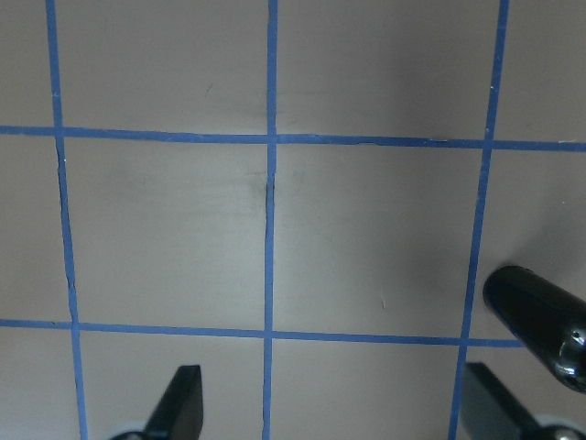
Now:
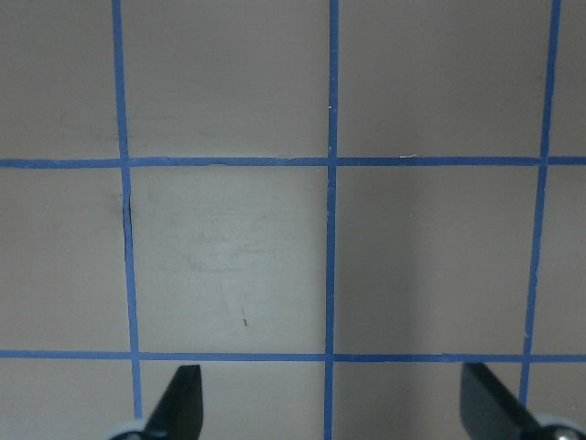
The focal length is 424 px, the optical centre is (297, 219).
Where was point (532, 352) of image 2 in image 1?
out of view
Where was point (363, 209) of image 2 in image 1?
[514, 194]
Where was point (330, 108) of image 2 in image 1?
[492, 88]
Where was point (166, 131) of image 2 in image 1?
[317, 107]
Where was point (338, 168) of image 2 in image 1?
[493, 151]
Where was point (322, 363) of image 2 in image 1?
[456, 347]
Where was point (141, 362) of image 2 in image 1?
[274, 341]
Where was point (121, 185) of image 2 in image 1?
[266, 162]
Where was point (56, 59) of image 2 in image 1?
[206, 26]
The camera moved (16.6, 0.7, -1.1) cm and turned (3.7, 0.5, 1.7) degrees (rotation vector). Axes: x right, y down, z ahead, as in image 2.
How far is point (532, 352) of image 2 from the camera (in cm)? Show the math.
Same point in image 1: out of view, so can't triangulate
Depth ≈ 51.5 cm
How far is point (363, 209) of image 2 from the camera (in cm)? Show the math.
Same point in image 1: (514, 194)
Lens distortion: small
Without the rotation = (514, 194) rotated by (-3.7, -0.5, -1.7) degrees = (508, 215)
Disparity in x = 508 − 363 = 145 px
Pixels from centre = 508 − 297 = 211 px
Depth = (focal length × move right − pixels from centre × move ahead) ÷ disparity = (424 × 16.6 − 211 × (-1.1)) ÷ 145 = (7038.4 − (-232.1)) ÷ 145 = 7270.5 ÷ 145 = 50.1 cm
